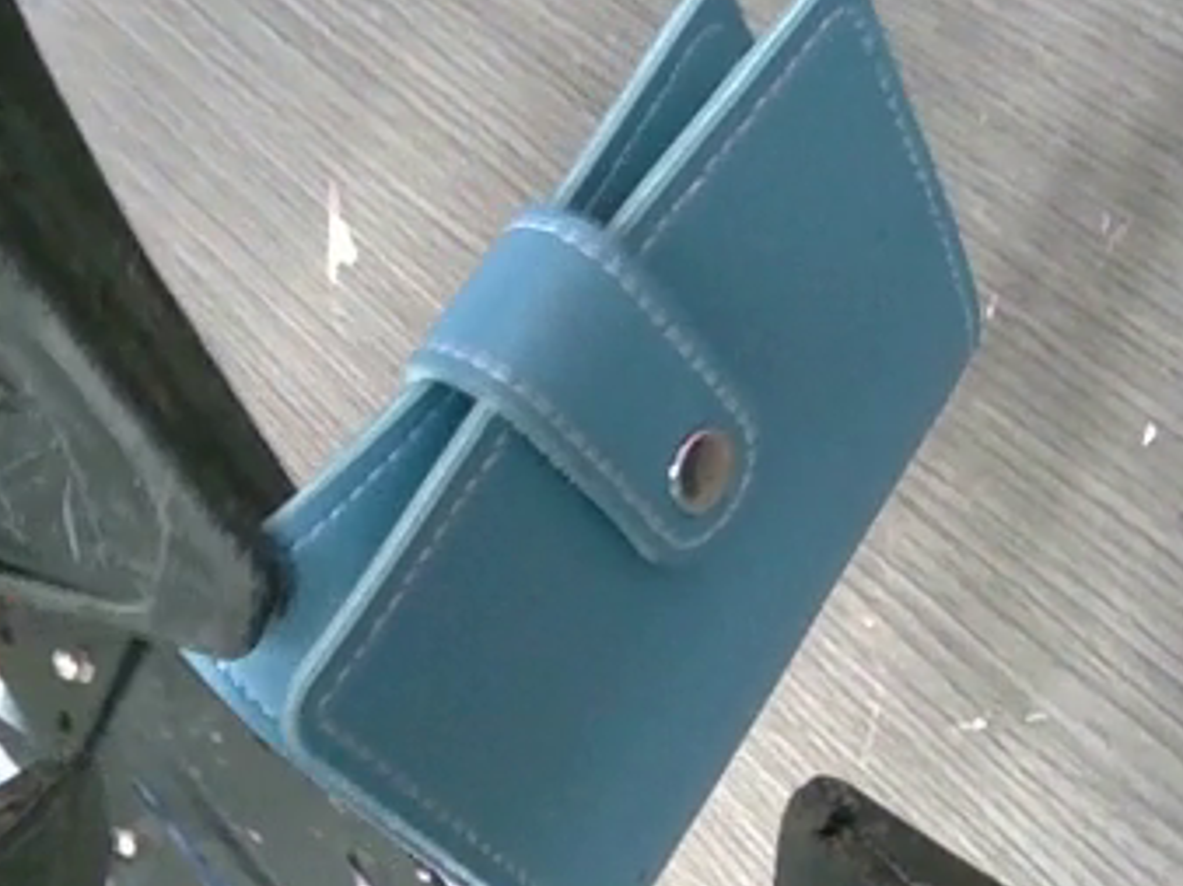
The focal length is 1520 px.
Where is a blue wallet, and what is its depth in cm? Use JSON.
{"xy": [572, 541], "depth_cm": 16.2}
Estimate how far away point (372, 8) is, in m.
0.353
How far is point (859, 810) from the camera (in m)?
0.129
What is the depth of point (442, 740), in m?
0.160
